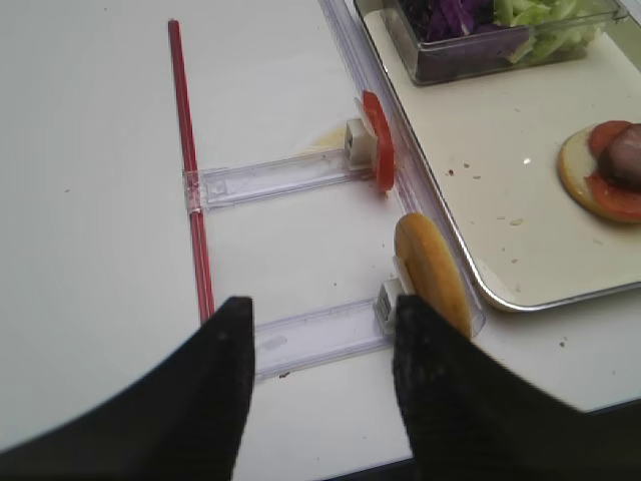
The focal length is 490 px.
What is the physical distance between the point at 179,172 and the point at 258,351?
16.9 centimetres

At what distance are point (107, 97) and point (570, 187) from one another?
0.408 meters

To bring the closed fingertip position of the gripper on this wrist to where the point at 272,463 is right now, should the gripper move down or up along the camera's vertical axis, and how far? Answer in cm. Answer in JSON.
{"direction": "down", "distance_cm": 11.7}

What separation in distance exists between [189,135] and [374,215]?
0.584 feet

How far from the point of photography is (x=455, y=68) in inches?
17.65

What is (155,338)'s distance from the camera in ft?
1.094

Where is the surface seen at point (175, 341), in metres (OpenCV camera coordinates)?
(-0.098, 0.083, 0.332)

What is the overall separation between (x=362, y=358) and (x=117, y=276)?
185 millimetres

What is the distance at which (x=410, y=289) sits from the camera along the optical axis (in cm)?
29.5

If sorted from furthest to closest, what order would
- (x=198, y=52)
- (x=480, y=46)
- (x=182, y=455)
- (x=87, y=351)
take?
(x=198, y=52)
(x=480, y=46)
(x=87, y=351)
(x=182, y=455)

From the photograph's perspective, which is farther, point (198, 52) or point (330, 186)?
point (198, 52)

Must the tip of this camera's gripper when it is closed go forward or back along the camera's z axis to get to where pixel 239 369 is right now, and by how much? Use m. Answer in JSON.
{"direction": "back", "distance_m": 0.018}

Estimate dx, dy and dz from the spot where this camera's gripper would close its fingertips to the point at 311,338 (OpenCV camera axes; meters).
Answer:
(-0.007, 0.053, 0.210)

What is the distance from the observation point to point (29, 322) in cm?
34.1

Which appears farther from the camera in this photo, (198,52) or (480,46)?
(198,52)

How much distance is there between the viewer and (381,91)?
0.457 meters

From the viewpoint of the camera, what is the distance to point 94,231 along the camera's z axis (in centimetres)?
37.9

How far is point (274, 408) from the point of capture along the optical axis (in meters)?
0.308

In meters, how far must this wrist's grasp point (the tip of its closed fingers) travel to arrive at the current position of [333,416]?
0.207

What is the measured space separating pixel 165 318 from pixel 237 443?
0.254 meters

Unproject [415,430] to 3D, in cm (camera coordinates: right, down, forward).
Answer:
(1.9, 4.4, 10.2)

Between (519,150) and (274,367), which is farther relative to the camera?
(519,150)

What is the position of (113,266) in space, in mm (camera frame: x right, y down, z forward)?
(-153, 36, 363)

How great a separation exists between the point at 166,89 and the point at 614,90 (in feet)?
1.351

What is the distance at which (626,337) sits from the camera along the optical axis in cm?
32.8

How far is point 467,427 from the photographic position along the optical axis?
6.9 cm

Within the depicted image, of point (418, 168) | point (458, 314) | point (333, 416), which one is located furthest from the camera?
point (418, 168)
